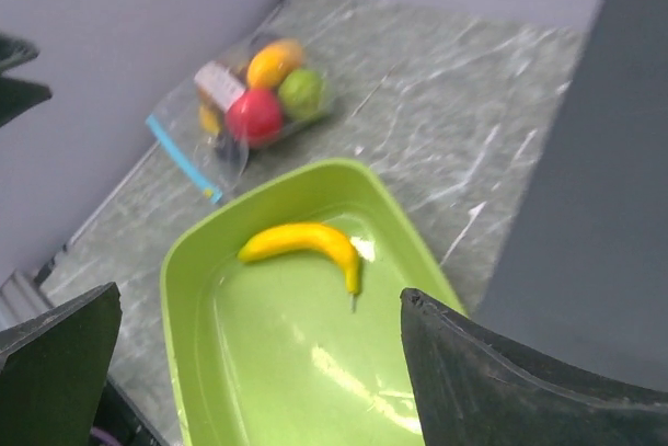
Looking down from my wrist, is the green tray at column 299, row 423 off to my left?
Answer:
no
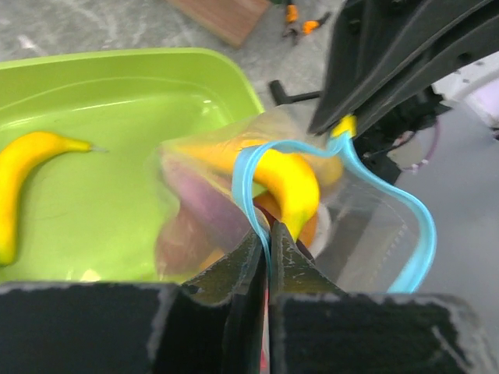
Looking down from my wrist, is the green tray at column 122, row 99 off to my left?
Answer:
yes
